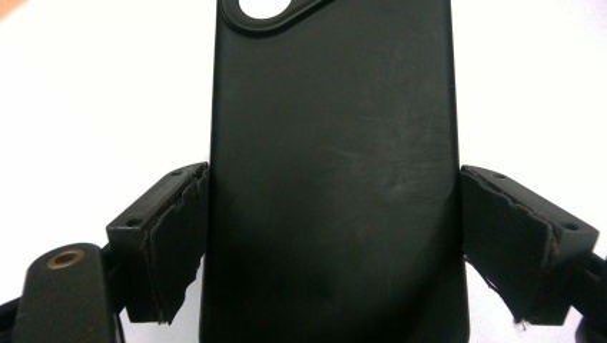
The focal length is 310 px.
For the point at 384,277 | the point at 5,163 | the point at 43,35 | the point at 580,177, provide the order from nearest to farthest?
the point at 384,277, the point at 580,177, the point at 5,163, the point at 43,35

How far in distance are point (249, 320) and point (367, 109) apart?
0.069m

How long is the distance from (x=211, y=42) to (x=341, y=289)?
18.9cm

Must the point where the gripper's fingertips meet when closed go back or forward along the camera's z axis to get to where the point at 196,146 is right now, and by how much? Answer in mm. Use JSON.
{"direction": "forward", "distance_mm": 71}

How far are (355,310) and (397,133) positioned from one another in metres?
0.051

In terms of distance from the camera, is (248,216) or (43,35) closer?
(248,216)

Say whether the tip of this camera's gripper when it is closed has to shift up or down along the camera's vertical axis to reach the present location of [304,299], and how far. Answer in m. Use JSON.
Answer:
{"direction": "down", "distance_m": 0.027}

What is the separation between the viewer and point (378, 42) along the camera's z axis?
9.8 cm

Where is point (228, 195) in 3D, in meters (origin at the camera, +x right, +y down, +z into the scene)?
(-0.022, 0.007, 0.092)

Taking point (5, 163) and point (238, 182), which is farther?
point (5, 163)

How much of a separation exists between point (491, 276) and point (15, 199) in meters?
0.246

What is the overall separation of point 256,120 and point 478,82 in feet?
0.478

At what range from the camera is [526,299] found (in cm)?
6.1

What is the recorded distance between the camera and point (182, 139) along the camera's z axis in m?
0.187

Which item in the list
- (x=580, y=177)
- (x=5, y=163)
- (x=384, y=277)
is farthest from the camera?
(x=5, y=163)

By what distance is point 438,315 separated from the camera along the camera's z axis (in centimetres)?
8.5

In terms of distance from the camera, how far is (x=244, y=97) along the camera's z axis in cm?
9.8

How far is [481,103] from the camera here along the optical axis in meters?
0.172

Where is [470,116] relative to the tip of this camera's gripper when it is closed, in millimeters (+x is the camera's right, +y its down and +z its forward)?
(82, -38, 57)

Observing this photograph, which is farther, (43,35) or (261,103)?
(43,35)

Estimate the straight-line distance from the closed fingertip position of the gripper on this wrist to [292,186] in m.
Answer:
0.028

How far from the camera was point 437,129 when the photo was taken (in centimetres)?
9.2

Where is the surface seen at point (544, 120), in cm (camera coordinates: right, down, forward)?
(12.9, -2.8, 16.5)

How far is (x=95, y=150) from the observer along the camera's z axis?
19.1 centimetres

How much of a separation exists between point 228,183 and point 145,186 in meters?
0.111

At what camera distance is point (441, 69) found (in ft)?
0.321

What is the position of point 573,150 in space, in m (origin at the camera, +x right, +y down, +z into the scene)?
(0.138, -0.011, 0.158)
